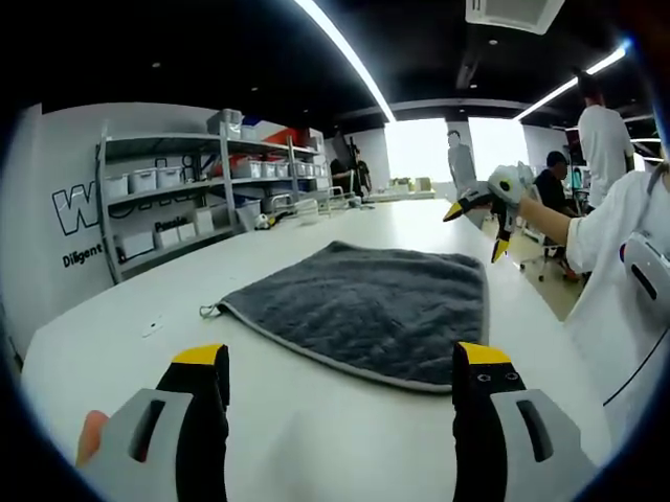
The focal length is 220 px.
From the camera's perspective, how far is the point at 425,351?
0.18 metres

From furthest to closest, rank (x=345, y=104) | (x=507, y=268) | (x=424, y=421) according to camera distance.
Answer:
1. (x=345, y=104)
2. (x=507, y=268)
3. (x=424, y=421)

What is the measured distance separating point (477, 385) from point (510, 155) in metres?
6.76

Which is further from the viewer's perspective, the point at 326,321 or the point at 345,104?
the point at 345,104

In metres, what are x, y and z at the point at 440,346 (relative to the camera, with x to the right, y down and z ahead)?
(0.100, 0.095, 0.187)

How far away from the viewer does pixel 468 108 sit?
4221 mm

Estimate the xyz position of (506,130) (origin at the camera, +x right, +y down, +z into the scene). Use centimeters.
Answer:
(458.8, -328.2, 408.2)

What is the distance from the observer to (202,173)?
2.50 meters

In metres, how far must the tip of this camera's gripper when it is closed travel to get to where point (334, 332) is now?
0.12

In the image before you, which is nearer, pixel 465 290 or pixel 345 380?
pixel 345 380

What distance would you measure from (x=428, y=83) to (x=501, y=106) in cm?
220.4

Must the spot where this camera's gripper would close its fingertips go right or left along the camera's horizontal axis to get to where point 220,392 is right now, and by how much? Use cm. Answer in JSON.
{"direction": "left", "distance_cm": 4.9}

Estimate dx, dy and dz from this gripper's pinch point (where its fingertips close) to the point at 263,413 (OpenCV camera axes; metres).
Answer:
(-0.060, 0.085, 0.014)

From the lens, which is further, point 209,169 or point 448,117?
point 448,117

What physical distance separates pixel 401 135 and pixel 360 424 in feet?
21.77

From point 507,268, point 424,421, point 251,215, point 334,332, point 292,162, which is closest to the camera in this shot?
point 424,421

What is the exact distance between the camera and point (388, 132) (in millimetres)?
5673

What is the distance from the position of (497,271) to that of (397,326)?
9.81 inches

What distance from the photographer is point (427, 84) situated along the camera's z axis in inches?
135.32

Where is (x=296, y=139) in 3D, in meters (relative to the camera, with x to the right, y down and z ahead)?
(-1.018, -2.678, 4.845)

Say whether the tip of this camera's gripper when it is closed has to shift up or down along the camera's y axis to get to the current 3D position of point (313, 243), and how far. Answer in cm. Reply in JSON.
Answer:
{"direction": "up", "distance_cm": 7.2}

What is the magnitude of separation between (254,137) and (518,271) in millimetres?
3402

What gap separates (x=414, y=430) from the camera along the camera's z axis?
0.363 ft

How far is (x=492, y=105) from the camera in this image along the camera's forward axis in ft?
11.70

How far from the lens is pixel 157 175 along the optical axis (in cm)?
157.3

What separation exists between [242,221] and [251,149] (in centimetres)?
153.1

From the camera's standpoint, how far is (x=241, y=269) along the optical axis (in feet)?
1.75
